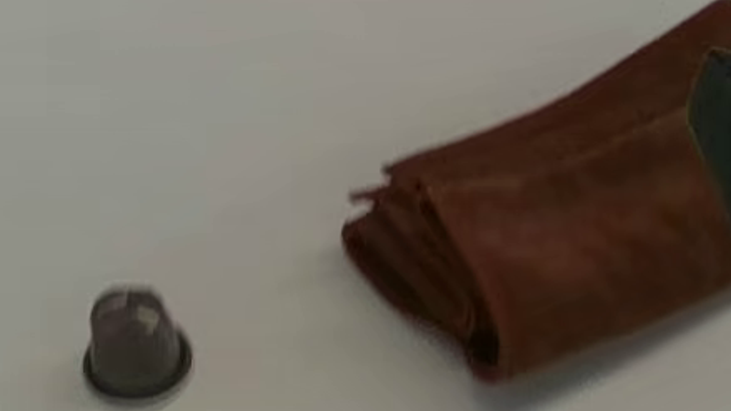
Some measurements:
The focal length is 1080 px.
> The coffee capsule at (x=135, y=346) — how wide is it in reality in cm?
3.4 cm
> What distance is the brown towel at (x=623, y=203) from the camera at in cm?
33.8 cm
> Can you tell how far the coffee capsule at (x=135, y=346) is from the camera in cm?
33.3 cm
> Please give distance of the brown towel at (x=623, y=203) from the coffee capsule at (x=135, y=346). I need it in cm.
15.9 cm
